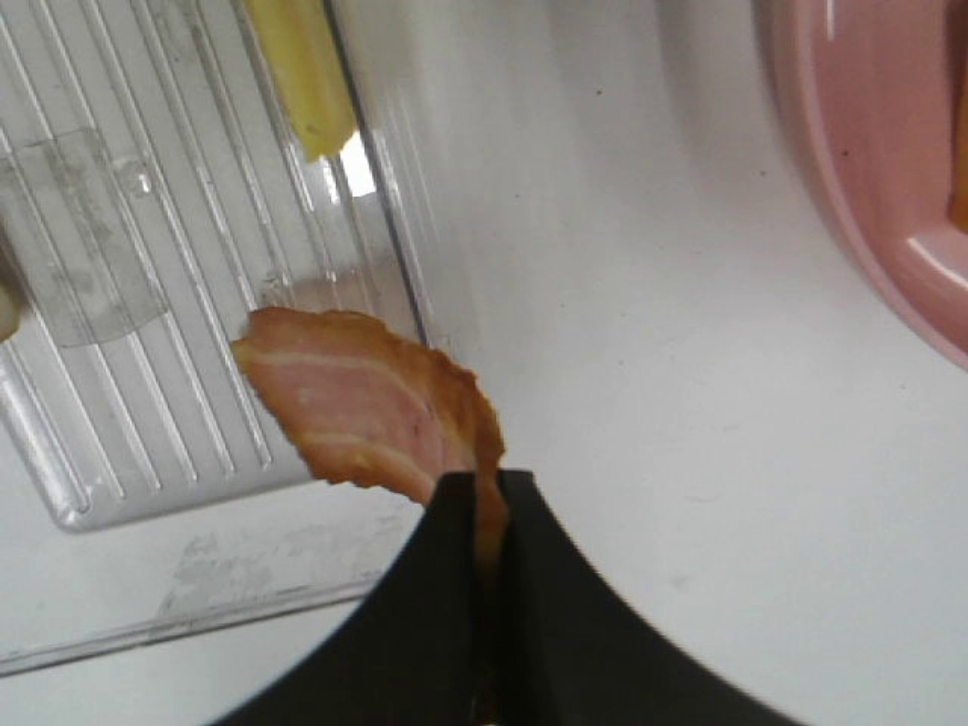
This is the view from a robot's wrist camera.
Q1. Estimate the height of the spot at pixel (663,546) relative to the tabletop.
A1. Its height is 0.0cm.

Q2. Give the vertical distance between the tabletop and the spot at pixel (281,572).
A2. It's 3.9cm up.

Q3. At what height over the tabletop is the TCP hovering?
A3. The drop is 9.0cm.

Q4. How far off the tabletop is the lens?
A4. It's 19.3cm up.

